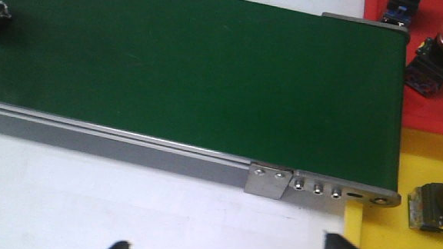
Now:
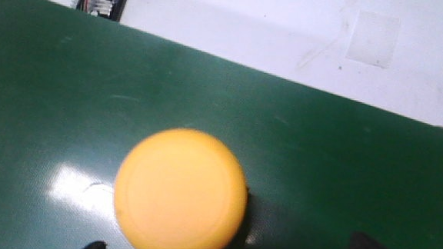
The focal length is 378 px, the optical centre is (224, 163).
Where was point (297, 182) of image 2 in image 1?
[213, 40]
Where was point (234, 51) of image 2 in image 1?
hidden
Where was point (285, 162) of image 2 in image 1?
[205, 31]
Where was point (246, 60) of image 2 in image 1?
hidden
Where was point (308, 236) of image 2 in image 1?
[221, 64]
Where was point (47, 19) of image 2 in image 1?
out of view
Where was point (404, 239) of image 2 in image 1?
[272, 60]
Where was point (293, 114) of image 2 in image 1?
[207, 8]
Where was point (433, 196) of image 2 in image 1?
[285, 39]
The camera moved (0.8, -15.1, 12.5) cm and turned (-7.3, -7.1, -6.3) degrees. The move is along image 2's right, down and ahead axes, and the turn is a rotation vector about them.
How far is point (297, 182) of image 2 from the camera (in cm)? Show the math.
Same point in image 1: (213, 40)
Lens distortion: small
Corrected for the turn = (213, 40) rotated by (7.3, 7.1, 6.3) degrees = (278, -15)
Shift in y = -15 - 182 = -197 px
Pixels from centre = -15 - 163 = -178 px
Depth = (focal length · move down - pixels from centre · move ahead) / shift = (378 · (-15.1) - (-178) · 12.5) / (-197) = (-5707.8 - (-2225)) / (-197) = -3482.8 / (-197) = 17.7 cm
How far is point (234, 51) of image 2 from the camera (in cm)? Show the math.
Same point in image 1: hidden, so can't triangulate
Estimated depth ≈ 27.5 cm
